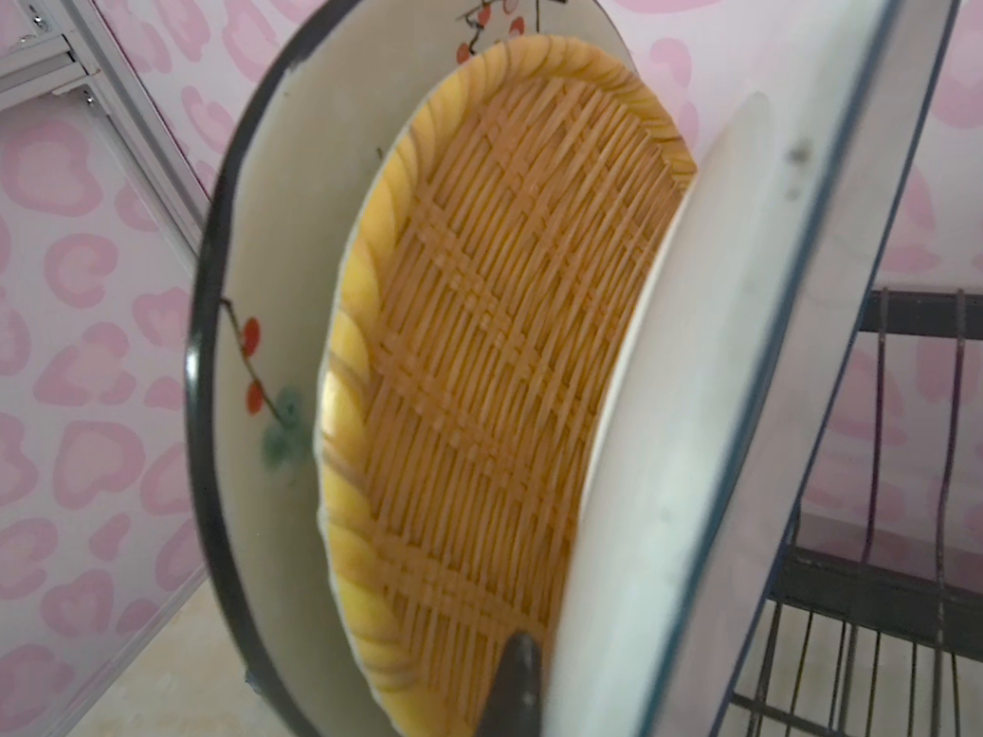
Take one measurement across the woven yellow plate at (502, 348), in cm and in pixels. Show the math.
Real size ~ 14.0 cm
Opposite edges: (376, 695), (572, 39)
Size in pixels = sqrt((572 - 376)**2 + (695 - 39)**2) = 685 px
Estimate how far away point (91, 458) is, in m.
0.557
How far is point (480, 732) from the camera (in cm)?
7.3
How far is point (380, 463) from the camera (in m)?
0.120
